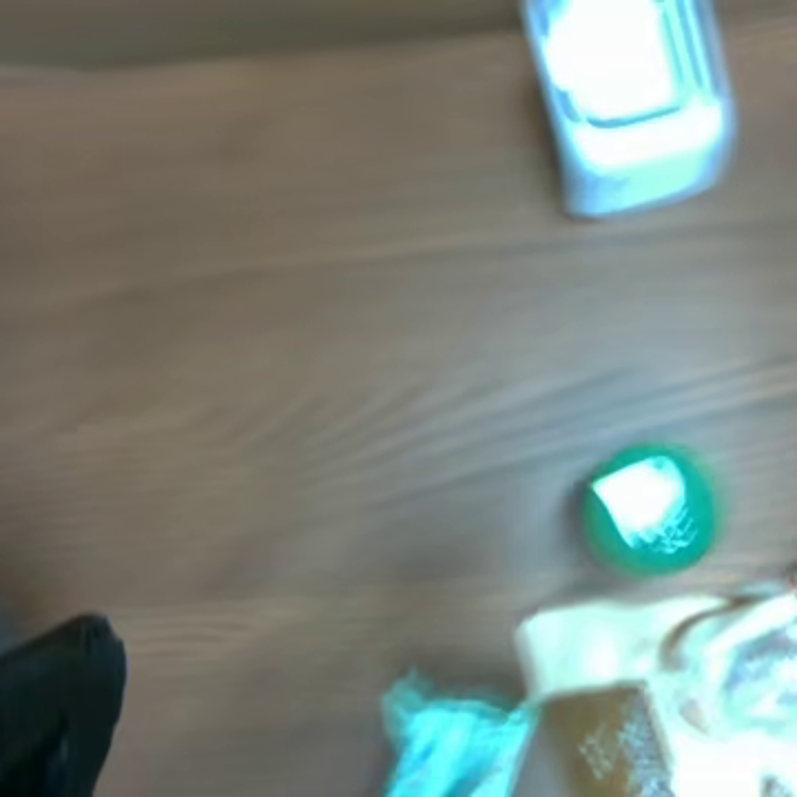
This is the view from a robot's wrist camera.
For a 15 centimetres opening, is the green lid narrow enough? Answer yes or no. yes
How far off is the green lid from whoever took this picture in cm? 35.5 centimetres
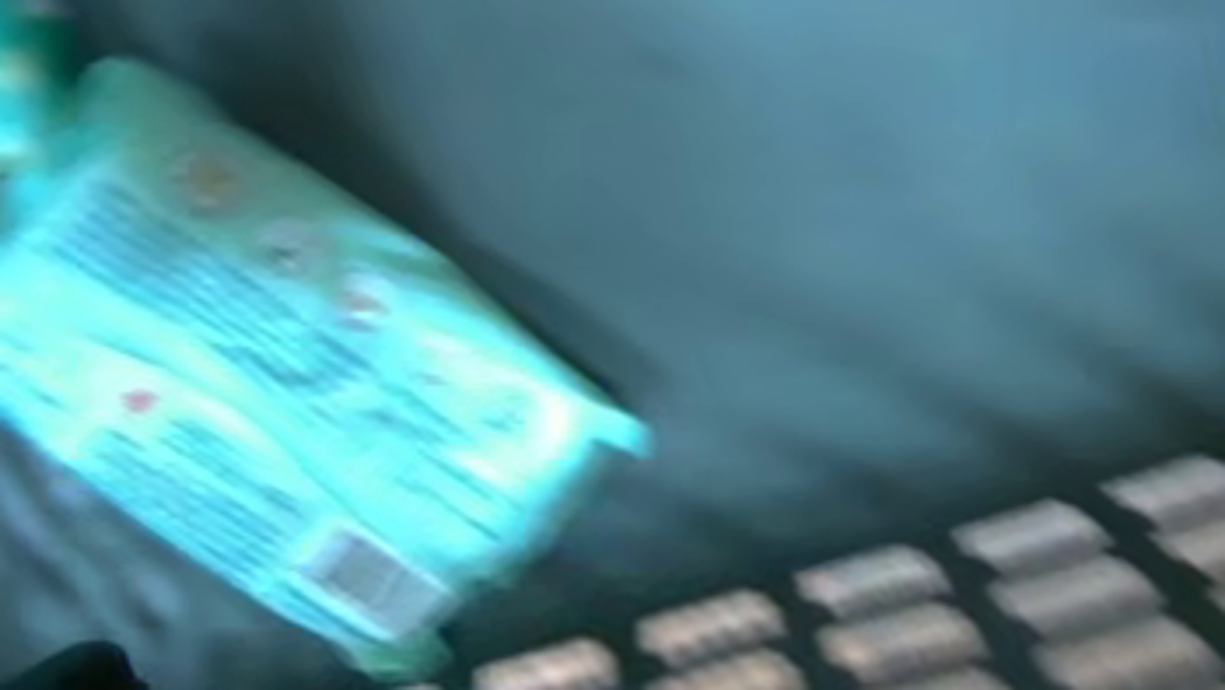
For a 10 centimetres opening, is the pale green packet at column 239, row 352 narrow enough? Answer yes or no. yes
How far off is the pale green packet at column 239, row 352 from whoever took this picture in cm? 22.1 centimetres
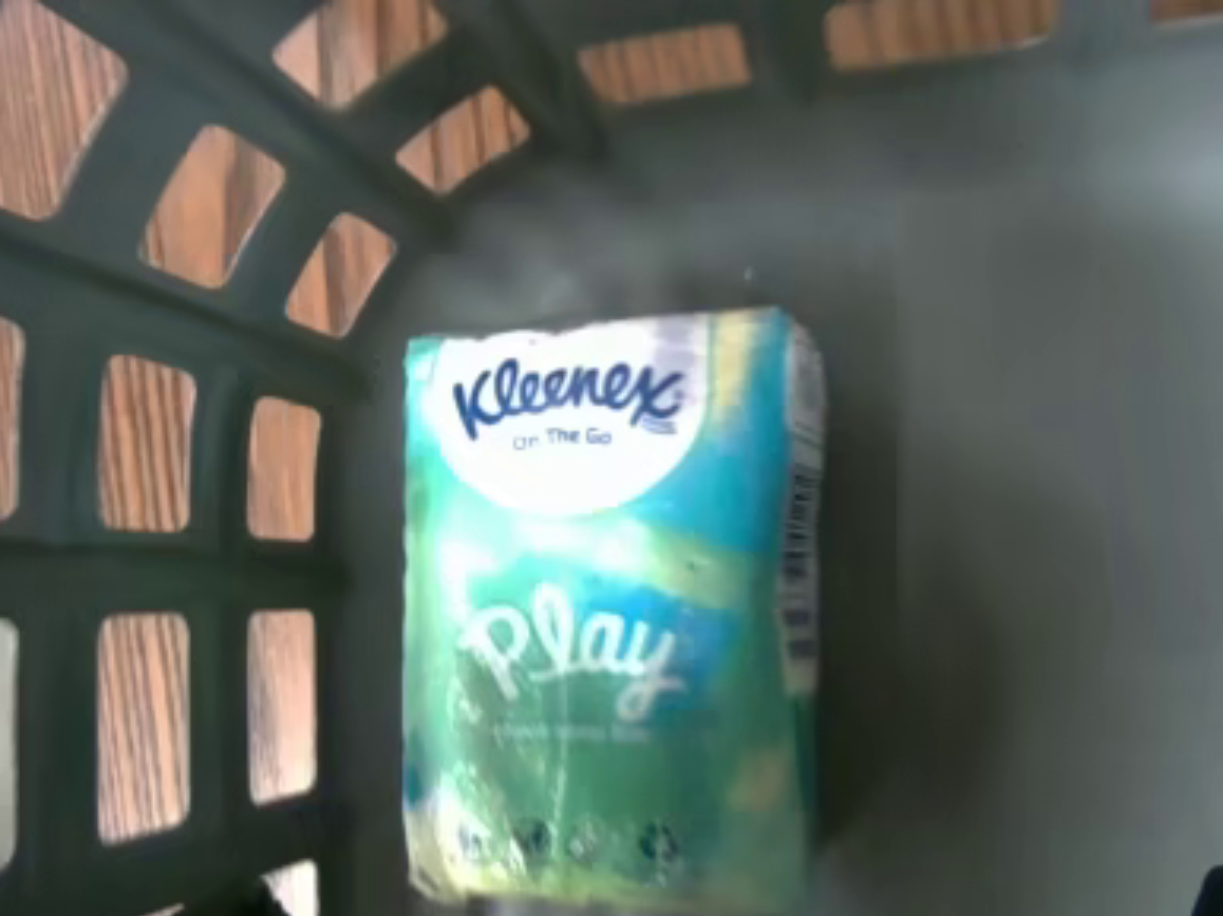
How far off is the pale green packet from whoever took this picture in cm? 12.6 centimetres
